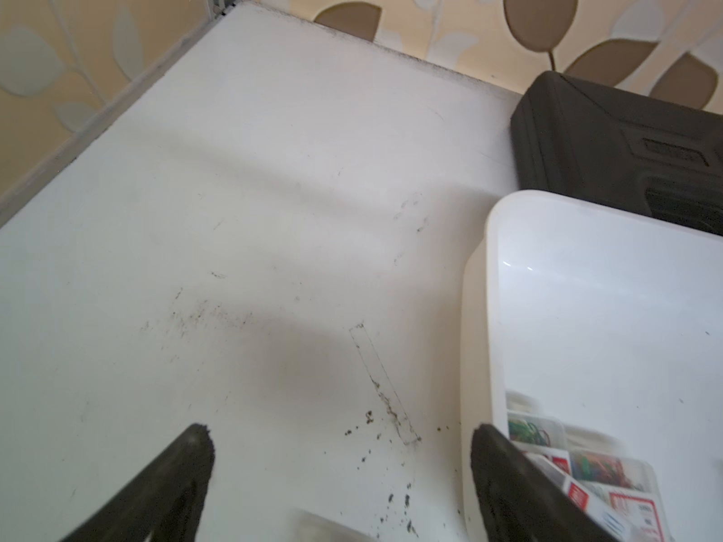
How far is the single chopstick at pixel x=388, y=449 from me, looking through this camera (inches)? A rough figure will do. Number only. Can't see any single chopstick.
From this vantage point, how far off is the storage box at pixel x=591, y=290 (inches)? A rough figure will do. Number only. 11
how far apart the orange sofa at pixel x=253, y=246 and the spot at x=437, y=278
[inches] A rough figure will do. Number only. Not in frame.
